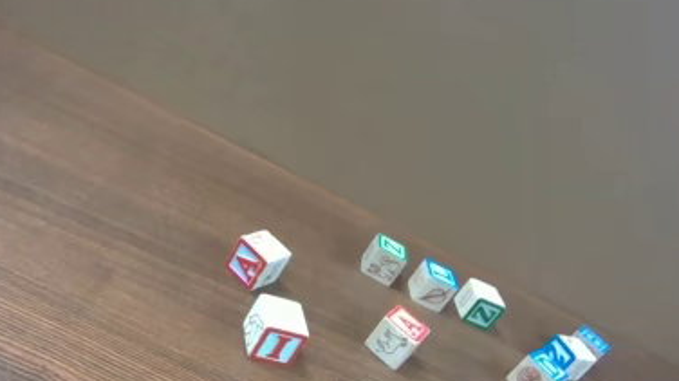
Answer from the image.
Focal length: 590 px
Input: Suppose I flip the picture like a mirror. Where does the red-numbered cube at pixel [273, 322] land relative to the green-faced cube at pixel [477, 300]: left or right?
Output: right
Input: After trading the spots of the red-numbered cube at pixel [273, 322] and the green-faced cube at pixel [477, 300], which way would the green-faced cube at pixel [477, 300] have moved in the picture, left or right?
Output: left
